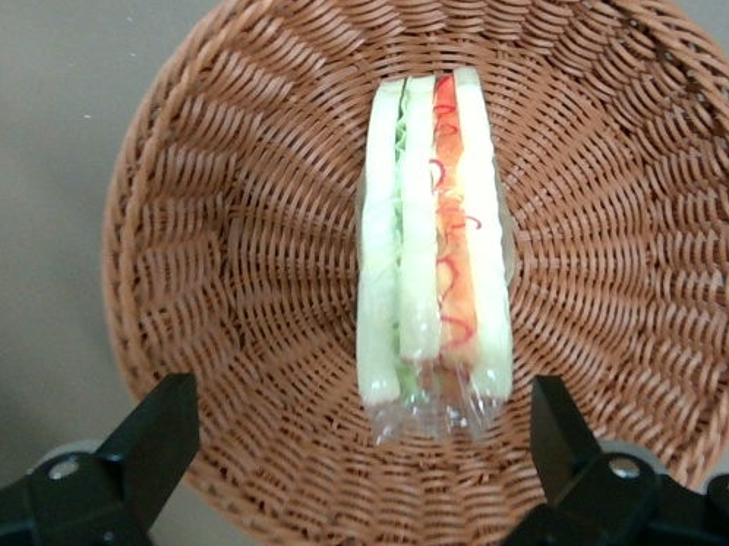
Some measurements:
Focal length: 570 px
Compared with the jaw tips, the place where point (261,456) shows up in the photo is lower.
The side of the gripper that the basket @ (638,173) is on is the right.
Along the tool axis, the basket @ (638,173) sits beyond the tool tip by 13 cm.
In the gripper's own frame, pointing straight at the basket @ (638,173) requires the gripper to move up.
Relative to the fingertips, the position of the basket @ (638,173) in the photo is higher.
